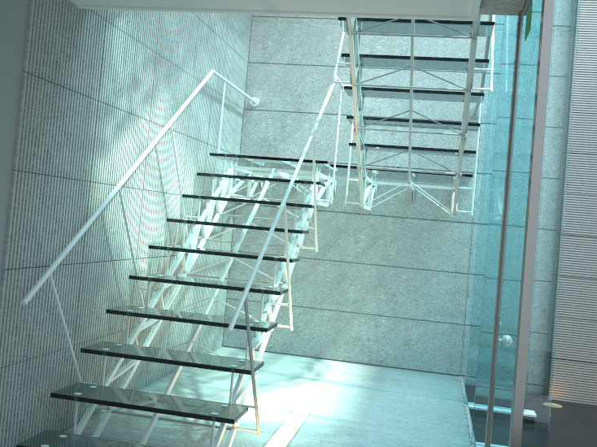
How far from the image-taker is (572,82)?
3830 mm

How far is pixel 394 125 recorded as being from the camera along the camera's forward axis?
4711 mm

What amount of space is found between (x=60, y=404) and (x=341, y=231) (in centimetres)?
299

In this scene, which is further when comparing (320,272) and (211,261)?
(320,272)

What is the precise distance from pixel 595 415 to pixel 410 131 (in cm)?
249

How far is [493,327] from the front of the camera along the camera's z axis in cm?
312

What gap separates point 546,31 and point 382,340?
404 centimetres

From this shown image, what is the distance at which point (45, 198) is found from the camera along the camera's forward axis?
10.4ft

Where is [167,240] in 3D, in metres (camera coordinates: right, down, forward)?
(-0.84, 0.11, 4.66)

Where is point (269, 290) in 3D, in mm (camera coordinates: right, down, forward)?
(-148, 343, 3711)

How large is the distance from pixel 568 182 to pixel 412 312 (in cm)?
157

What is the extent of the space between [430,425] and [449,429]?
0.36 feet

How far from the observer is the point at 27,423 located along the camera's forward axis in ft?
10.5

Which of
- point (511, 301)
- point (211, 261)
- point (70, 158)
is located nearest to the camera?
point (511, 301)

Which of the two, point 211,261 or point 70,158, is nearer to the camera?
point 70,158

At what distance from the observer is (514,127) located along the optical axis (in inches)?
111

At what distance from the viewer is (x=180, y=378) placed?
4830mm

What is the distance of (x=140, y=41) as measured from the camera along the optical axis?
396 centimetres

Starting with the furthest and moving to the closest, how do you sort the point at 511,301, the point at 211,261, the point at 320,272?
the point at 320,272
the point at 211,261
the point at 511,301

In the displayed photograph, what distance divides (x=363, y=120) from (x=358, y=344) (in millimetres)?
2097

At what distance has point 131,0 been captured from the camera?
310cm

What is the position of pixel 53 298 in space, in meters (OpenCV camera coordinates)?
(-1.12, 0.34, 3.30)

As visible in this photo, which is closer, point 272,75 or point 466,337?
point 466,337
